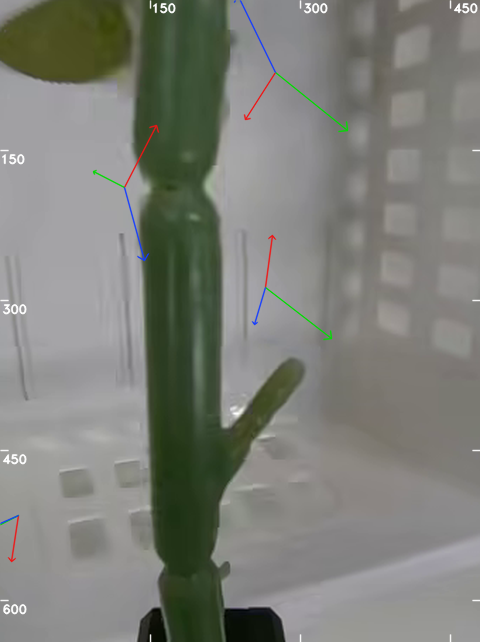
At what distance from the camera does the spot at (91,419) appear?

approx. 26.3 cm

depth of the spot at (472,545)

approx. 22.3 cm

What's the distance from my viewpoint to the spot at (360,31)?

approx. 27.0 cm

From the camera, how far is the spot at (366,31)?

approx. 27.0 cm

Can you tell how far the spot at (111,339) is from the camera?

approx. 25.8 cm

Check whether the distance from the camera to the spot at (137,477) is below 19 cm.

no

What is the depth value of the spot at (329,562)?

approx. 21.0 cm

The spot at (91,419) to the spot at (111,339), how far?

approx. 4.1 cm

